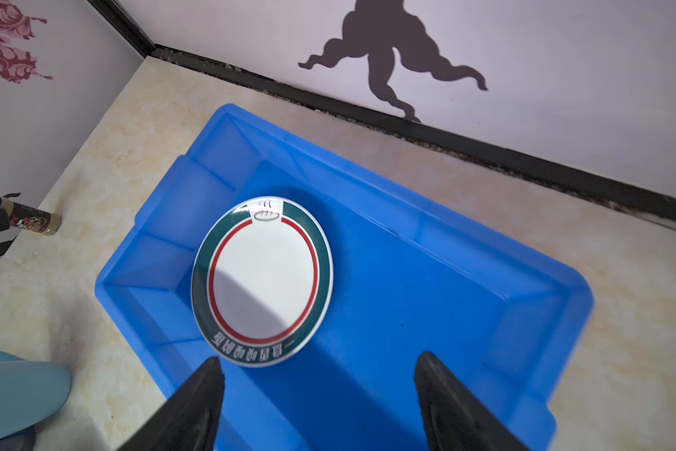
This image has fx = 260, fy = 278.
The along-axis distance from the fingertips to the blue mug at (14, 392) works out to 131 mm.
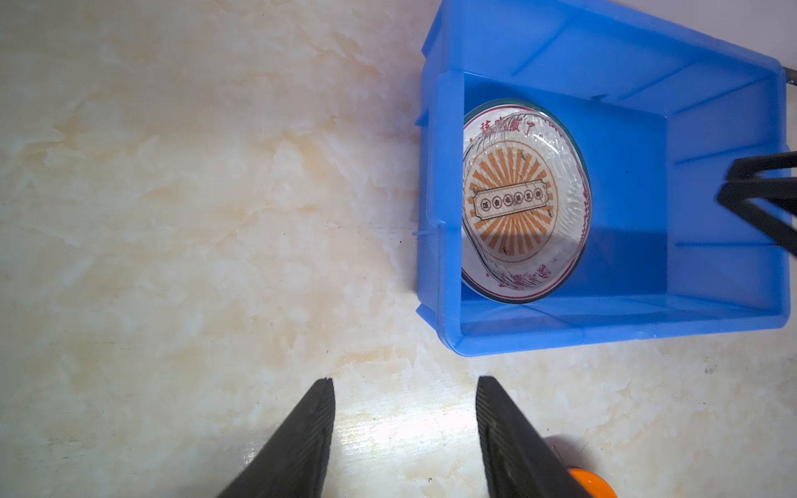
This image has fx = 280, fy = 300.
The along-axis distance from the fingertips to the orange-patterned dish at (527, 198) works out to 210 mm.
